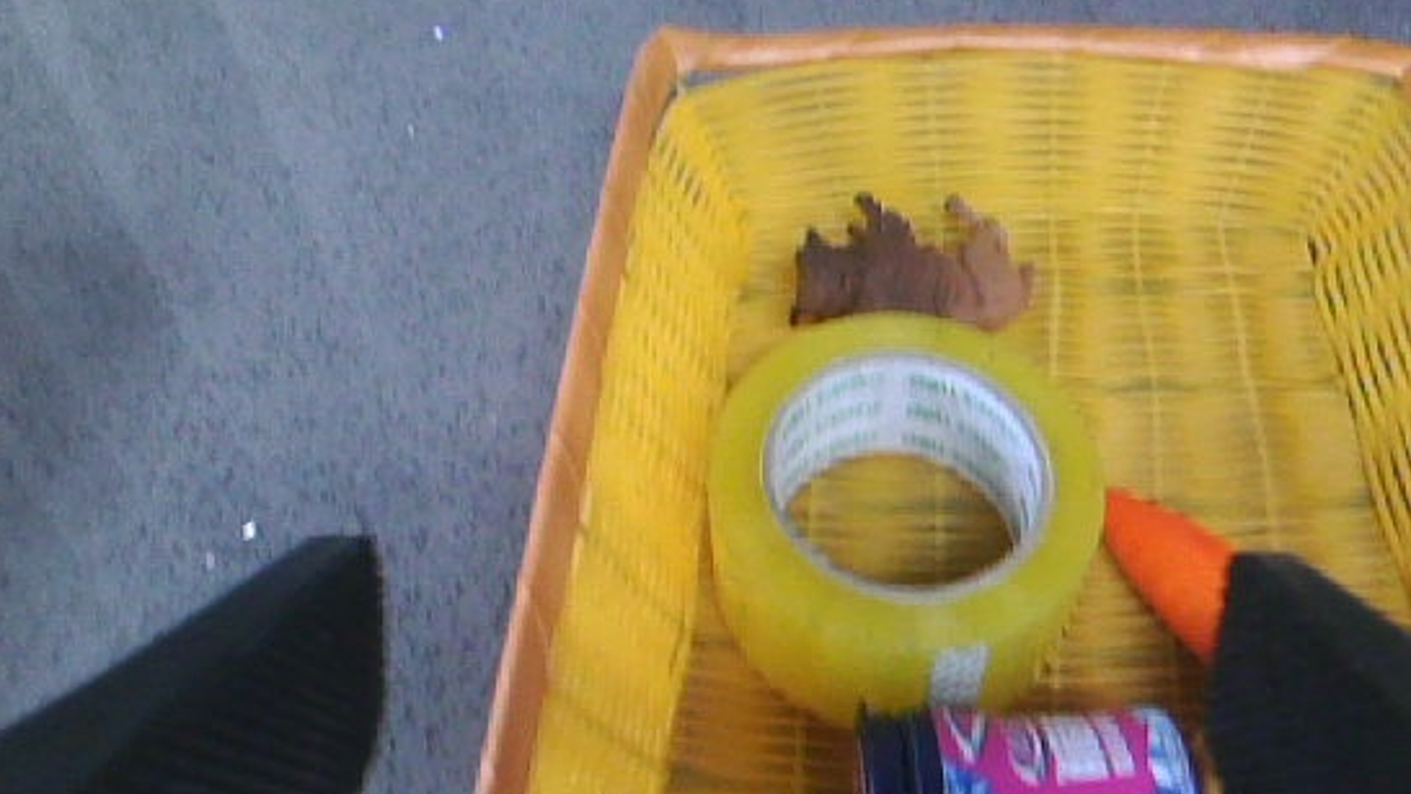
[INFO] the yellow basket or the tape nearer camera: The tape
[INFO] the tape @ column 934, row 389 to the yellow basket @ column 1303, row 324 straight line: 14.8 cm
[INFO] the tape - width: 10.8 cm
